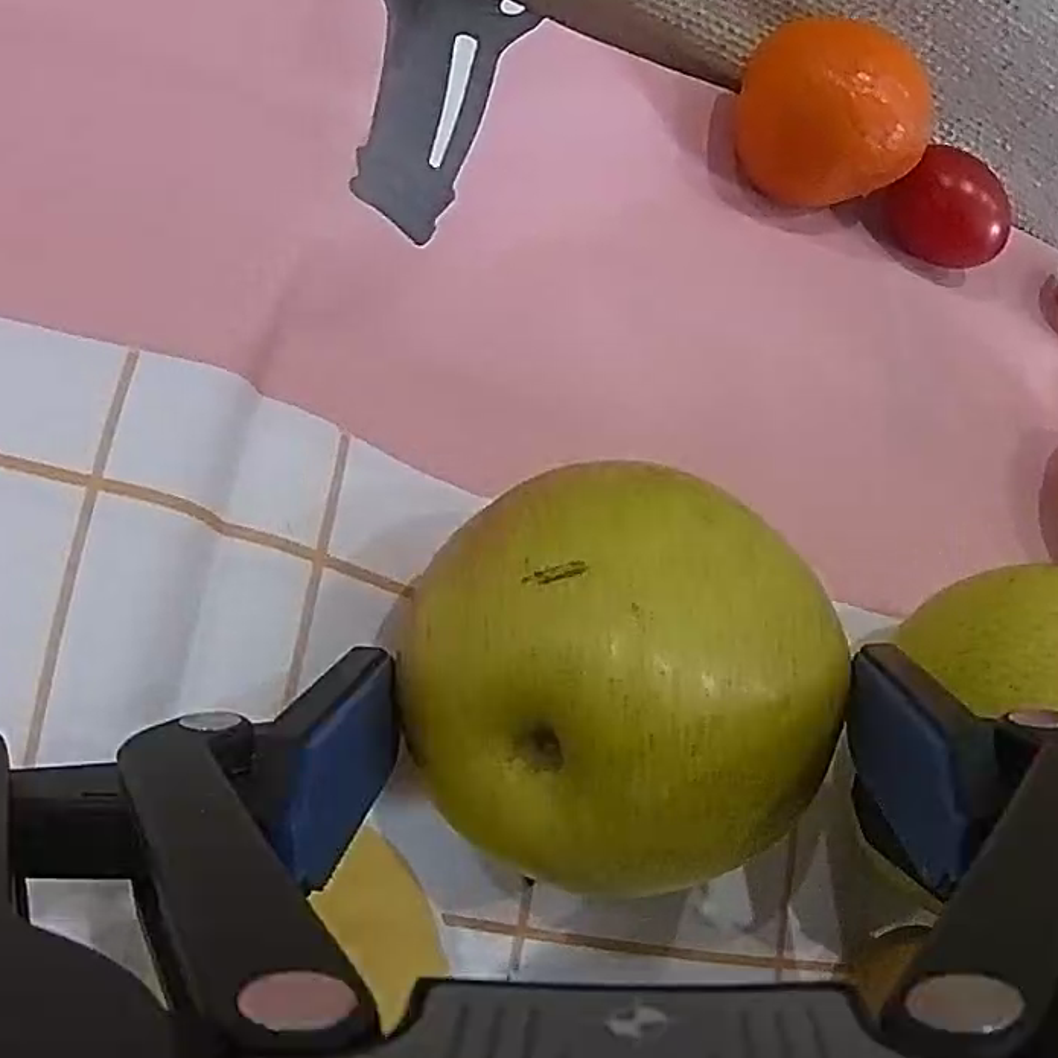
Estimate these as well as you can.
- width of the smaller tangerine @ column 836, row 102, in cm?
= 4.5
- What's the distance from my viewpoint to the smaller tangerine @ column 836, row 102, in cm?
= 23.5
